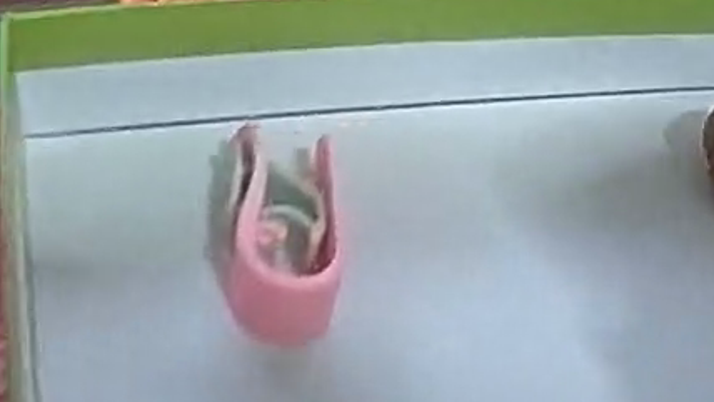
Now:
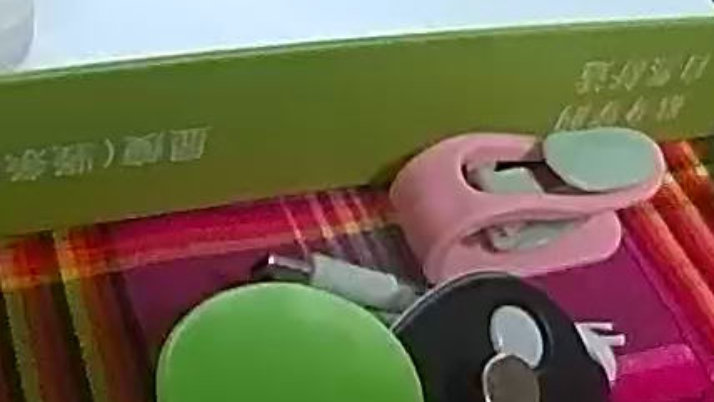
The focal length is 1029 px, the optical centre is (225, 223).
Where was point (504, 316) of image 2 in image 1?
out of view
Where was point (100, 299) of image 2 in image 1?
out of view
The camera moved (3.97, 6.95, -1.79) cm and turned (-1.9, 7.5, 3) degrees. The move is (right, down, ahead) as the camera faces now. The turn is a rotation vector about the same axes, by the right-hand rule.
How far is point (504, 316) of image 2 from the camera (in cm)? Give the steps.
Same point in image 1: out of view, so can't triangulate
Depth by eye ≈ 14.5 cm
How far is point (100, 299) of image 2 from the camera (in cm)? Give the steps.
Same point in image 1: out of view, so can't triangulate
Depth by eye ≈ 16.7 cm
